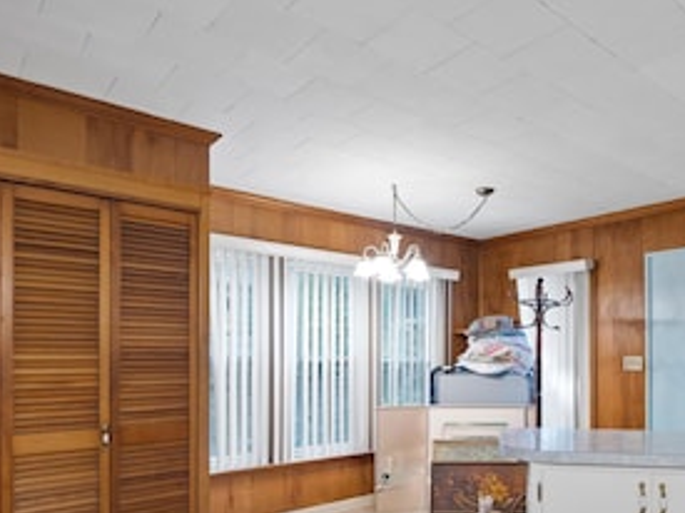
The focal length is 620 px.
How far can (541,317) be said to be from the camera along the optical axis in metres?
5.45

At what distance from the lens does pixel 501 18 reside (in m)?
2.31

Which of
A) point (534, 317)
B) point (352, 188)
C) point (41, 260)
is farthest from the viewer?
point (534, 317)

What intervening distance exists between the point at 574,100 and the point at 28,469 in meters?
3.05

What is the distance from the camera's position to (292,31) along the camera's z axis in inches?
101

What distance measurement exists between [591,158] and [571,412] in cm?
255

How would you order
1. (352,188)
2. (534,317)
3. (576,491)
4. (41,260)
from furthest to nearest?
(534,317)
(352,188)
(41,260)
(576,491)

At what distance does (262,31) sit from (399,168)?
1695mm

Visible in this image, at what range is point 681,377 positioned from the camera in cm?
438

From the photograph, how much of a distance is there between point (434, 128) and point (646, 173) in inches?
63.8

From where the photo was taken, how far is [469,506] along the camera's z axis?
4.92 m

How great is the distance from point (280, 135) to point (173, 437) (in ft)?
5.69

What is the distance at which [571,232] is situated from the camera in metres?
5.49

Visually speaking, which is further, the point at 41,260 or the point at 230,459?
the point at 230,459

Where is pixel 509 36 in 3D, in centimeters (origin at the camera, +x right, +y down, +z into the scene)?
(66, -83, 242)

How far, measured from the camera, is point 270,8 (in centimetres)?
242

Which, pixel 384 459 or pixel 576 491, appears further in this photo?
pixel 384 459

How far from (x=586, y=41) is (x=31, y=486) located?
10.1ft

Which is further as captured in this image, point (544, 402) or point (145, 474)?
point (544, 402)

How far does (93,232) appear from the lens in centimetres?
335

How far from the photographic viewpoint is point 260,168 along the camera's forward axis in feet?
14.1

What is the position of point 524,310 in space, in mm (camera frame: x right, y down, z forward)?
(1775, 526, 5747)

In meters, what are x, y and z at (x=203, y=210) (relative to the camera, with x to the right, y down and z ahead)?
(-0.71, -0.22, 3.66)
